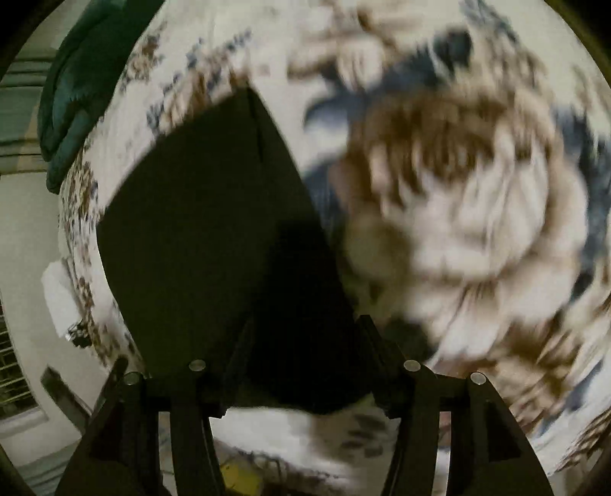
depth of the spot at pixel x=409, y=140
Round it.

The distance from the camera to the spot at pixel x=409, y=140 is 13 cm.

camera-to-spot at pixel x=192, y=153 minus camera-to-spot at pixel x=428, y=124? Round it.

In this image, the spot at pixel x=192, y=153 is behind the spot at pixel x=428, y=124 by roughly 7 cm.

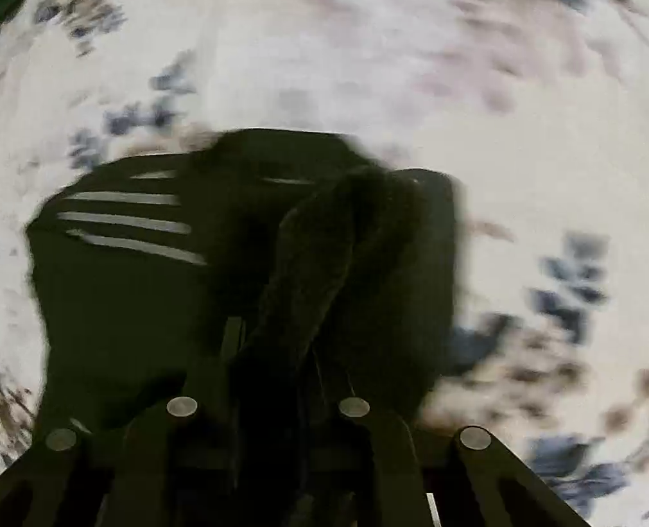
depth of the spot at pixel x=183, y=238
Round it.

The distance from the camera to the spot at pixel x=183, y=238 is 27 cm.

